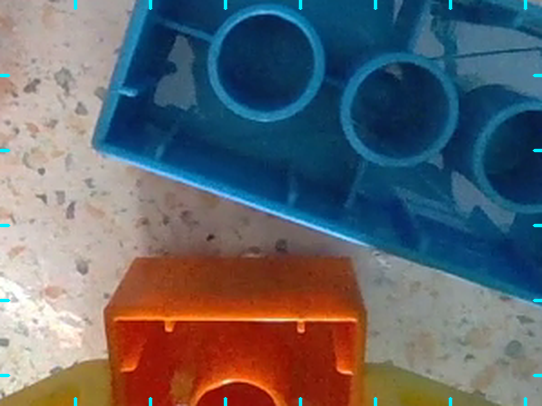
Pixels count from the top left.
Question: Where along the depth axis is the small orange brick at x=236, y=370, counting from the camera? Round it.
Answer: The depth is 9 cm.

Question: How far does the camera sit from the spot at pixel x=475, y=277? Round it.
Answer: Maybe 8 cm.

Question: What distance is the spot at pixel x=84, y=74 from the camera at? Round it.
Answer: It's 10 cm away.

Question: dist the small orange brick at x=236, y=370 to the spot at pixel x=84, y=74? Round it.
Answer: I'd say 5 cm.

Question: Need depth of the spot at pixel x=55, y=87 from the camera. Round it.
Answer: I'd say 10 cm.

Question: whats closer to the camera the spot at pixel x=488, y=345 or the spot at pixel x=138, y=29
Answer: The spot at pixel x=138, y=29 is nearer.

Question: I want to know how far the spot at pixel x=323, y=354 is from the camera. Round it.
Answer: Approximately 10 cm.

